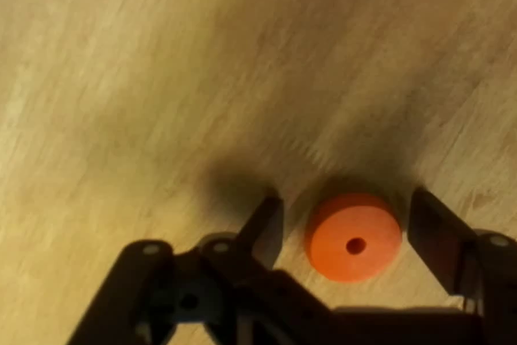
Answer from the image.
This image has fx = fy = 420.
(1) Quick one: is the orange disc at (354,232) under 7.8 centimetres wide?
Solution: Yes.
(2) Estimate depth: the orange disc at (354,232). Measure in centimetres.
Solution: I'd say 15 centimetres.
